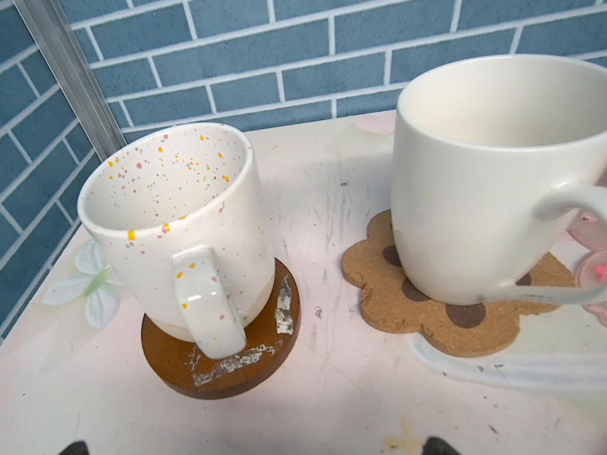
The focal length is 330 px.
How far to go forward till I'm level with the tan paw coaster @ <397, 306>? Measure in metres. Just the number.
0.105
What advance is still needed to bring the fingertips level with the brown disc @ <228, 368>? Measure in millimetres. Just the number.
80
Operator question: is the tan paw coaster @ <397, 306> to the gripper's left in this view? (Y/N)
N
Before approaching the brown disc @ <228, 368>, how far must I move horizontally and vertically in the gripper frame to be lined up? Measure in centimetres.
1.6 left / 5.5 down
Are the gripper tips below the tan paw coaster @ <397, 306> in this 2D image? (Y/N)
Y
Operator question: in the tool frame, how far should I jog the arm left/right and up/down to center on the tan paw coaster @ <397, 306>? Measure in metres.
0.086 right / 0.032 down
